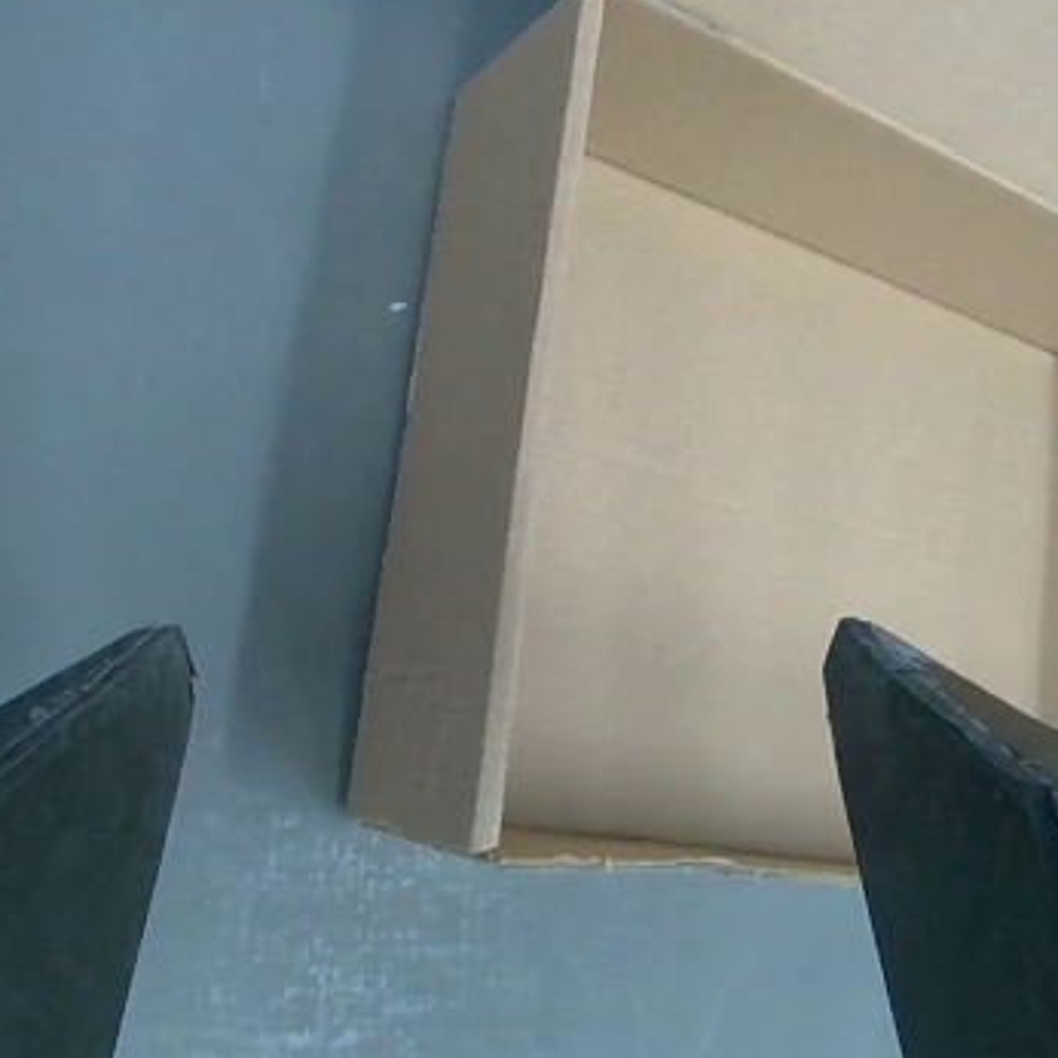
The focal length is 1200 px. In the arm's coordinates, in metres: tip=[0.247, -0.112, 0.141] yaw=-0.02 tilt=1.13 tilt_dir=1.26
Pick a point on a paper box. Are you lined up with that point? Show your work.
Paper box: pixel (784, 499)
Spot straight below the gripper: (208, 680)
Error right in the image: about 0.164 m
Error up in the image: about 0.052 m
Image right, in the arm's axes = (cos(yaw), sin(yaw)) = (cos(-0.02), sin(-0.02)) = (1.000, -0.020)
Image up, in the arm's axes = (-sin(yaw), cos(yaw)) = (0.020, 1.000)
Move = error right * image right + error up * image up = 0.164 * (1.000, -0.020) + 0.052 * (0.020, 1.000) = (0.165, 0.049) m
Goal = tip + move = (0.247, -0.112) + (0.165, 0.049) = (0.412, -0.063) m
Length of the move = sqrt(0.165^2 + 0.049^2) = 0.172 m
Lined up (within 0.02 m)? 0.172 >= 0.02, so no
